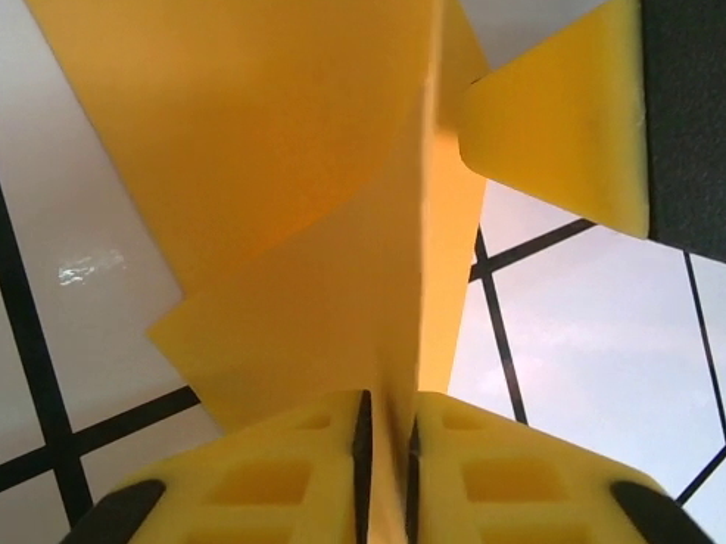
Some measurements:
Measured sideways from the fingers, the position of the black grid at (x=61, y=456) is 5.3 centimeters to the left.
